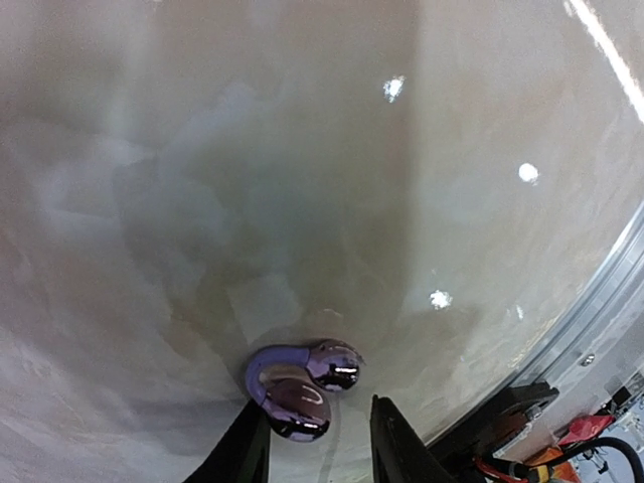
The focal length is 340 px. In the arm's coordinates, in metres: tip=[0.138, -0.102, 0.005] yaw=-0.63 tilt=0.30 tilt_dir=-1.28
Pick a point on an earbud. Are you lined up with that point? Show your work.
Earbud: at (296, 407)
Where the gripper would land: (316, 399)
Error right in the image ≈ -0.008 m
Error up in the image ≈ 0.021 m, after correcting for the viewing angle (in raw pixels, the point is below the landing spot)
Image right, in the arm's axes = (cos(yaw), sin(yaw)) = (cos(-0.63), sin(-0.63)) = (0.808, -0.589)
Image up, in the arm's axes = (-sin(yaw), cos(yaw)) = (0.589, 0.808)
Move = error right × image right + error up × image up = -0.008 × (0.808, -0.589) + 0.021 × (0.589, 0.808) = (0.006, 0.022) m
Goal = tip + move = (0.138, -0.102) + (0.006, 0.022) = (0.144, -0.080) m
Distance to move = √(0.006² + 0.022²) = 0.023 m
Lined up (within 0.02 m)? 0.023 ≥ 0.02, so no
